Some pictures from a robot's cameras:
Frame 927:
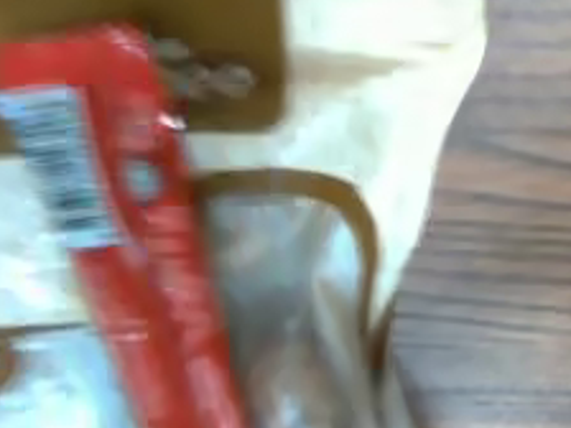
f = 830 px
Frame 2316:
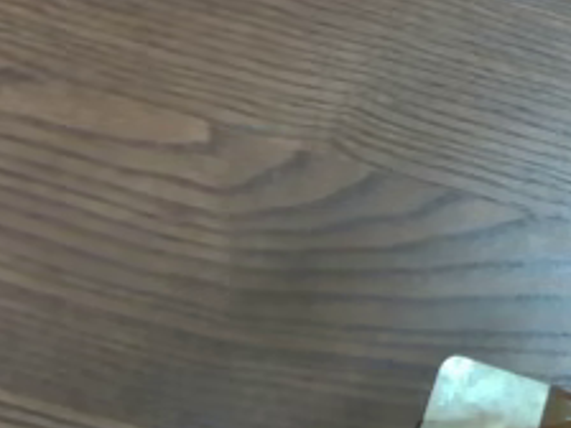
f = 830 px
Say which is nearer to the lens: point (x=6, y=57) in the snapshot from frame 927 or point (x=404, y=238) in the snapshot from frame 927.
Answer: point (x=6, y=57) in the snapshot from frame 927
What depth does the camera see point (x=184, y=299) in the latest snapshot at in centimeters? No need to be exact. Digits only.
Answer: 34
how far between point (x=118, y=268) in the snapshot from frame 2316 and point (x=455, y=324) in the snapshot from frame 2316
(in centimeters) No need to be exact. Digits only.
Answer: 13
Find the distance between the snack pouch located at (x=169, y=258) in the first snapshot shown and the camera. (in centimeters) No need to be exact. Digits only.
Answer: 20
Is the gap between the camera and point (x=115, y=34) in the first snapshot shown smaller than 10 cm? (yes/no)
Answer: No
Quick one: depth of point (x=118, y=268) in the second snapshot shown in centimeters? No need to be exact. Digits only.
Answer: 35
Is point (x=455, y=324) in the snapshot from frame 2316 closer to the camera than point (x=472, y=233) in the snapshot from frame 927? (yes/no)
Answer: No
